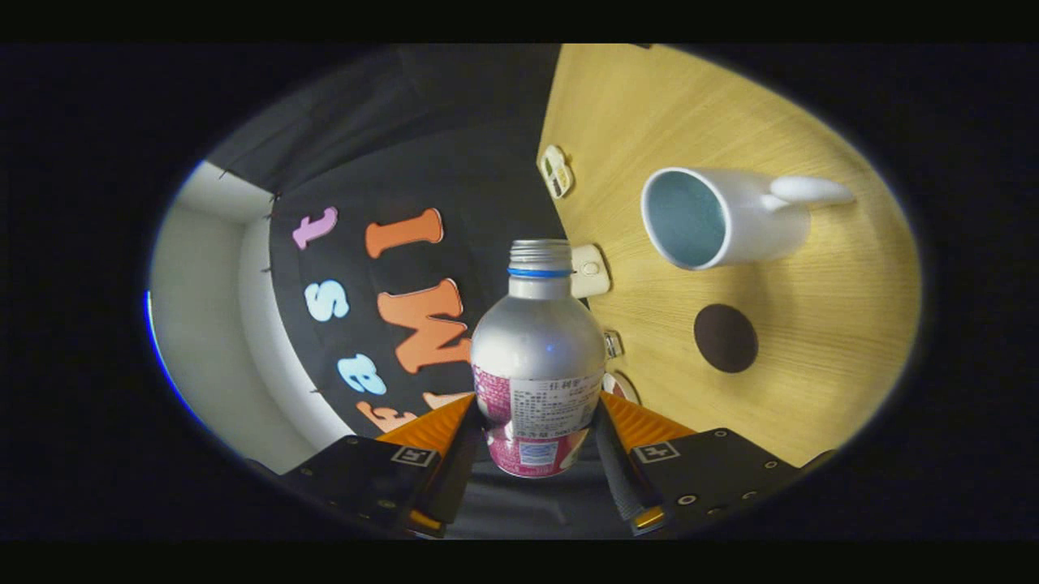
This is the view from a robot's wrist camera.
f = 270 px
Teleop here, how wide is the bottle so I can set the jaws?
It's about 59mm across.
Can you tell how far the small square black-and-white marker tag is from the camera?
Somewhere near 70mm.
